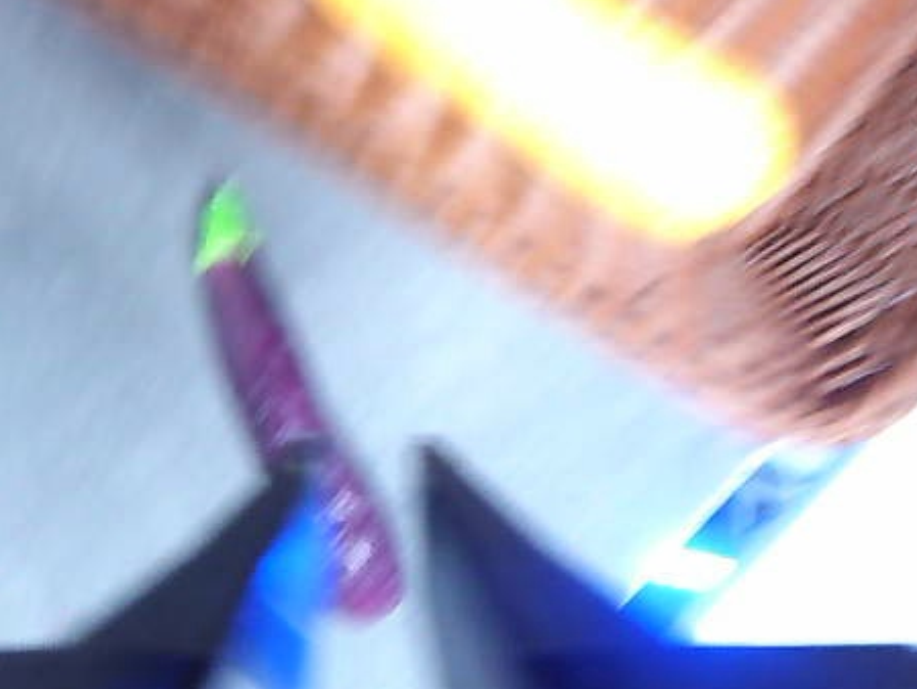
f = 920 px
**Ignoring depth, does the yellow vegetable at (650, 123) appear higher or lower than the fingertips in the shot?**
higher

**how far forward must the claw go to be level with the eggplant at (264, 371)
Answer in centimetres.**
18.5 centimetres

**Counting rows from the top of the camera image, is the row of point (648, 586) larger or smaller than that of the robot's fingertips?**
larger

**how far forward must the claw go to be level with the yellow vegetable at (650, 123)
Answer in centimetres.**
14.5 centimetres

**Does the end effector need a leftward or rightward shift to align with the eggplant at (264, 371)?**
left

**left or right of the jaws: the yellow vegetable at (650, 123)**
right

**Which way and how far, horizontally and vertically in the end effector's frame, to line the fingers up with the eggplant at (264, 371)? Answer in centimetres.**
left 3.7 centimetres, down 7.6 centimetres

